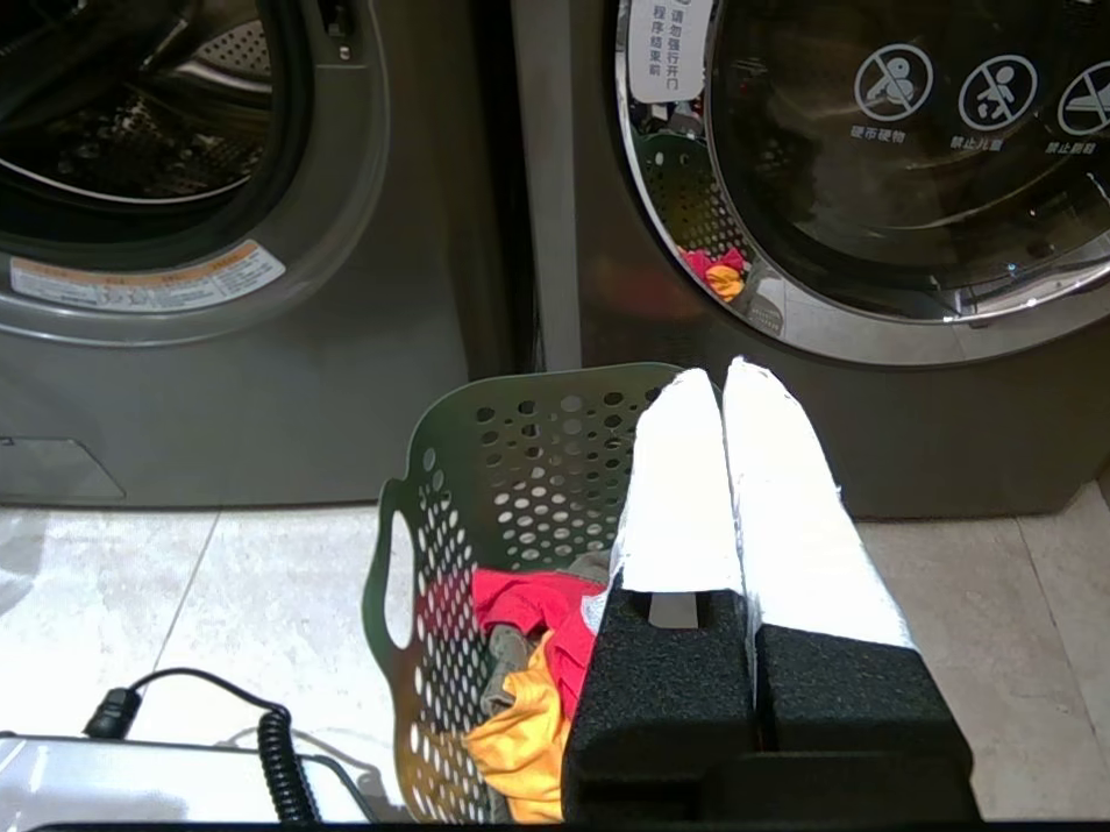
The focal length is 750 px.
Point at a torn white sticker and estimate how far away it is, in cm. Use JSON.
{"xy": [196, 286], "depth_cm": 69.9}
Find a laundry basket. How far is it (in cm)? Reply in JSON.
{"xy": [506, 498], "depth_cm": 77.9}
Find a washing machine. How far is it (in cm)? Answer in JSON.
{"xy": [946, 201], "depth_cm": 60.3}
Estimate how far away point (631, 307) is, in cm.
69.1
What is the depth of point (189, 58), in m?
1.029
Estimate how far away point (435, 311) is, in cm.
71.8
